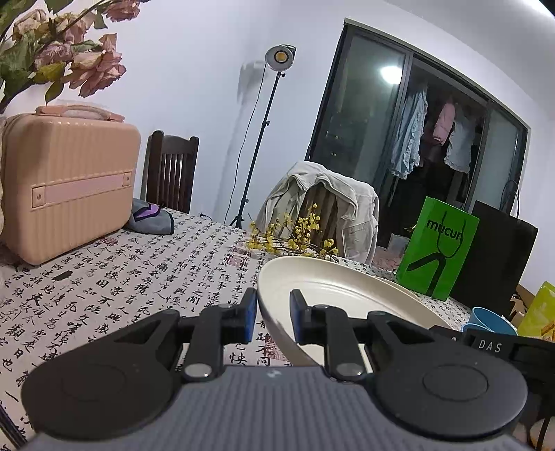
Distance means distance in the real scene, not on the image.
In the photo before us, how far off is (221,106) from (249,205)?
2.580 feet

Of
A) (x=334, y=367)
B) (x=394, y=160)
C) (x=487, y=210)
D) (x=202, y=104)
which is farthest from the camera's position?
(x=394, y=160)

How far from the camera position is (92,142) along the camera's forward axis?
0.346m

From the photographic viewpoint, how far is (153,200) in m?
0.908

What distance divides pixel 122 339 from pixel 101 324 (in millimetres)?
281

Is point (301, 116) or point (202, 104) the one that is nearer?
point (202, 104)

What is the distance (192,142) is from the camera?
1.178m

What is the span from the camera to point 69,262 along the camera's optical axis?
1.149 feet

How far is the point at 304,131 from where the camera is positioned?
6.255 feet

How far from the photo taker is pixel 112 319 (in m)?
0.285

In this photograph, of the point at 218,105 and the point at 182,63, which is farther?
the point at 218,105

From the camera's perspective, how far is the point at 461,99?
2116mm

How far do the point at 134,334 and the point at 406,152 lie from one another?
2.950 m

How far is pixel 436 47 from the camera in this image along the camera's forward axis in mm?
1628

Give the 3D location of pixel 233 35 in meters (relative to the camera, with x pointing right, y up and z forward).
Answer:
(-0.238, 1.113, 1.159)

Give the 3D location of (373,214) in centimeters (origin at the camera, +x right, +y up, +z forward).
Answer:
(55.3, 9.3, 138.3)

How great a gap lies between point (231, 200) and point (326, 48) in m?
1.509

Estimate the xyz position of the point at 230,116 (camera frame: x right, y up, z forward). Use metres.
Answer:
(-0.320, 0.824, 1.723)

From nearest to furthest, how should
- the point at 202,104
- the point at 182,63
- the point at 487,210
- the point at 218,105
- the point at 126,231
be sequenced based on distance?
the point at 126,231, the point at 487,210, the point at 182,63, the point at 202,104, the point at 218,105

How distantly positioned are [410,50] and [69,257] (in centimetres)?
272.7

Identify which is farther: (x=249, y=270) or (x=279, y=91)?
(x=279, y=91)

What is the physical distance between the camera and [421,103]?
7.622ft

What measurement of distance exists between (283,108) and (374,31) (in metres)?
1.190
